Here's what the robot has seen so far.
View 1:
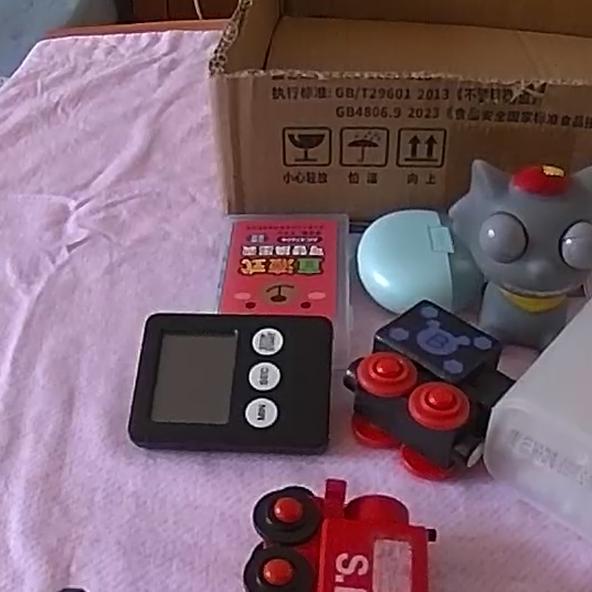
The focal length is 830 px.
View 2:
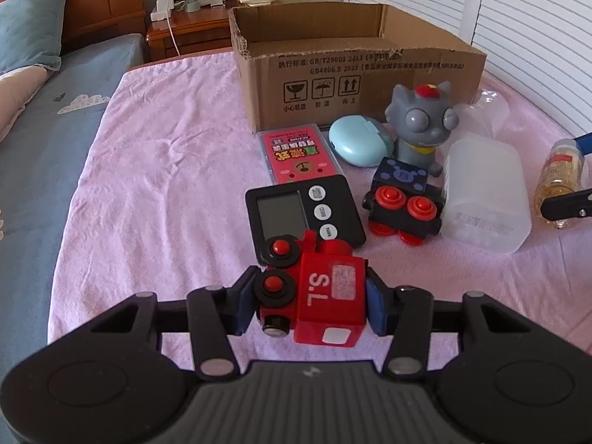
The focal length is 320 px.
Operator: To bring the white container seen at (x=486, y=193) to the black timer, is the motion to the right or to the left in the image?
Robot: Left.
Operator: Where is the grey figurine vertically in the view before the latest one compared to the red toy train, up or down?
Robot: Up.
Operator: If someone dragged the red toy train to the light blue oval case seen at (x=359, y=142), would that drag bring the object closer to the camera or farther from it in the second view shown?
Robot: Farther.
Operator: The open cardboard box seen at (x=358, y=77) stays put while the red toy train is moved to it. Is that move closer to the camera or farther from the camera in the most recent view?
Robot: Farther.
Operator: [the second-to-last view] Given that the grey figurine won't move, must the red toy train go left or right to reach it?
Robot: Right.
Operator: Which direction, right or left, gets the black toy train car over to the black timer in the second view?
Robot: Left.
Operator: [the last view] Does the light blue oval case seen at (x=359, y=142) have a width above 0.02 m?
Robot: Yes.
